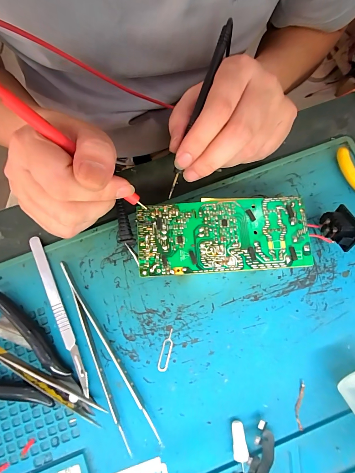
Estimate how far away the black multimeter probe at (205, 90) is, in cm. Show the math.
Edge pixels: (232, 22), (168, 199)
Physical span parallel to the image plane ≈ 14.3 cm
Span in the image = √((232 − 168)² + (199 − 22)²) = 188 px
Focal length ≈ 250 px
Distance = focal length × physical span ÷ span in the image = 250 × 14.3 ÷ 188 = 19.0 cm
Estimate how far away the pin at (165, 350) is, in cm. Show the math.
Edge pixels: (171, 328), (161, 372)
Physical span parallel to the image plane ≈ 3.7 cm
Span in the image = √((171 − 161)² + (372 − 328)²) = 45 px
Distance = focal length × physical span ÷ span in the image = 250 × 3.7 ÷ 45 = 20.6 cm
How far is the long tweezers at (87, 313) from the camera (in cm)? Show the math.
Edge pixels: (61, 262), (161, 445)
Physical span parallel to the image plane ≈ 16.4 cm
Span in the image = √((161 − 61)² + (445 − 262)²) = 209 px
Distance = focal length × physical span ÷ span in the image = 250 × 16.4 ÷ 209 = 19.6 cm
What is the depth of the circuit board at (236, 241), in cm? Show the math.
Edge pixels: (136, 239), (308, 229)
Physical span parallel to the image plane ≈ 14.2 cm
Span in the image = √((308 − 136)² + (239 − 229)²) = 172 px
Distance = focal length × physical span ÷ span in the image = 250 × 14.2 ÷ 172 = 20.6 cm
